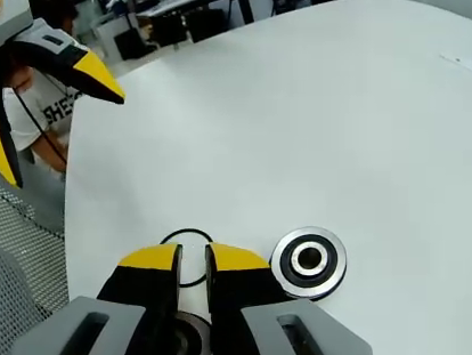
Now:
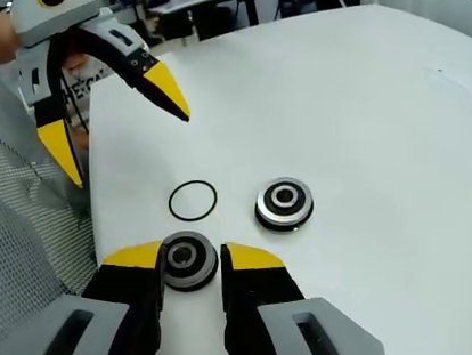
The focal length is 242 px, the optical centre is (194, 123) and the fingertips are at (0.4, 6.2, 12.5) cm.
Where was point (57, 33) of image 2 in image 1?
out of view
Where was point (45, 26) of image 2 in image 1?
out of view
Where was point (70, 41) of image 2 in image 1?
[9, 54]
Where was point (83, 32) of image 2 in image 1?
[20, 43]
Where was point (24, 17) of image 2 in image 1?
out of view
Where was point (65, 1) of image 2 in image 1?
out of view
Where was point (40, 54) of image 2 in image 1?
out of view
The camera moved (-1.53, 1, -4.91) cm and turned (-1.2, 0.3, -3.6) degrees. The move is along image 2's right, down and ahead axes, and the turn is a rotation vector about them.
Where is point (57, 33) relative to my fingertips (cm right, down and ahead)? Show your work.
In image 1: out of view, so can't triangulate
Depth: about 17.2 cm
Right of the camera: about -11.6 cm
Down from the camera: about -7.6 cm
From the fingertips = (right, down, depth) - fingertips = (-11.6, -7.6, 17.2) - (0.4, 6.2, 12.5) = (-12.0, -13.8, 4.7) cm
Is that point where the fingertips would close? no
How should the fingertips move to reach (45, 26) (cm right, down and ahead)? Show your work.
In image 1: out of view, so can't triangulate
Depth: about 15.1 cm
Right of the camera: about -11.6 cm
Down from the camera: about -7.5 cm
From the fingertips = (right, down, depth) - fingertips = (-11.6, -7.5, 15.1) - (0.4, 6.2, 12.5) = (-12.0, -13.7, 2.6) cm
Is that point where the fingertips would close? no
